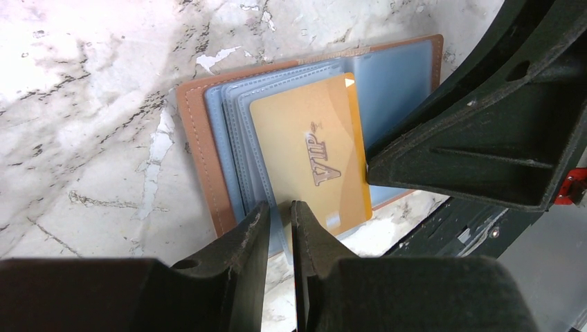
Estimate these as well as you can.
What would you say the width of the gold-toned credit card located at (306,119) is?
around 53 mm
